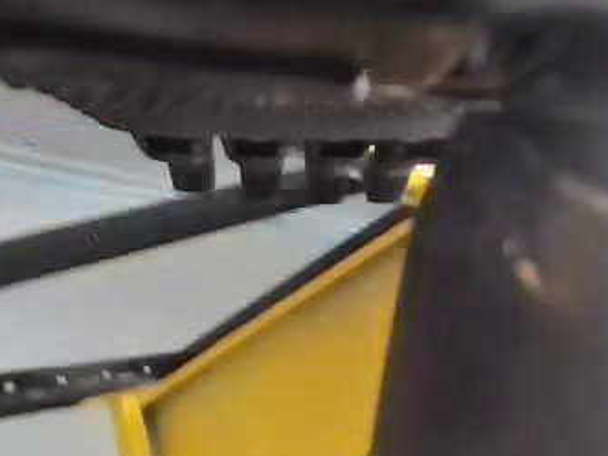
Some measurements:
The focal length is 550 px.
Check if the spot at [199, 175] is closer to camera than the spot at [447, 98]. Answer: nope
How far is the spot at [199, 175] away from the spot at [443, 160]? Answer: Somewhere around 9.2 centimeters.
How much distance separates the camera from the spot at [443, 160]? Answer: Somewhere near 6.2 centimeters.
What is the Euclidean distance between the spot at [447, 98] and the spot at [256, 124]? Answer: About 2.5 centimeters.
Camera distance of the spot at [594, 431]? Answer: The spot at [594, 431] sits about 4.5 centimeters away.
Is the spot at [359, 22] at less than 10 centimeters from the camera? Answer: yep
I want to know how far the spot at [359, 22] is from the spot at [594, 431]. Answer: Close to 4.0 centimeters.
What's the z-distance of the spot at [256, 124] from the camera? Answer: Depth: 7.1 centimeters.
